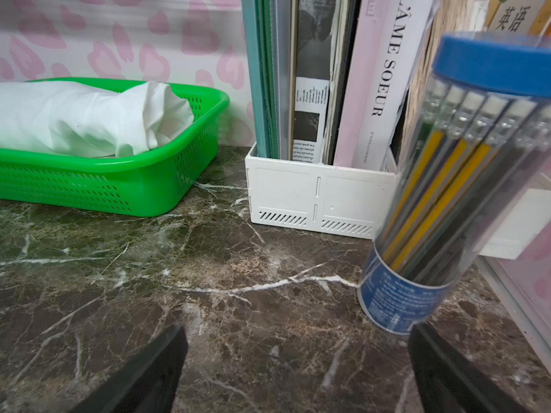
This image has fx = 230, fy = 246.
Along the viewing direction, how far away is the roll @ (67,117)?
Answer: roughly 25.0 centimeters
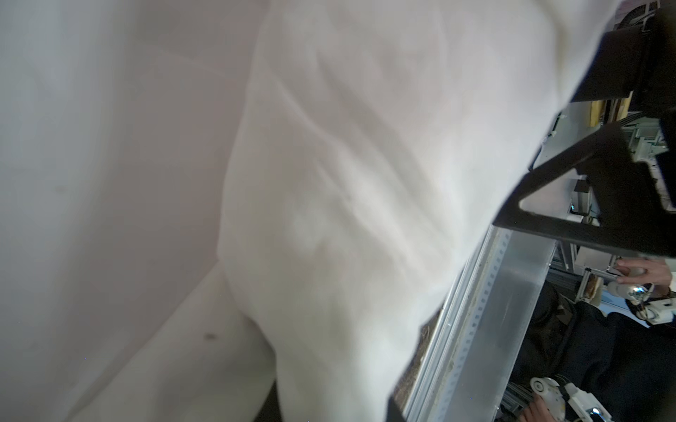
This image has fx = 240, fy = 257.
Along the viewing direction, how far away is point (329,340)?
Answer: roughly 7.2 centimeters
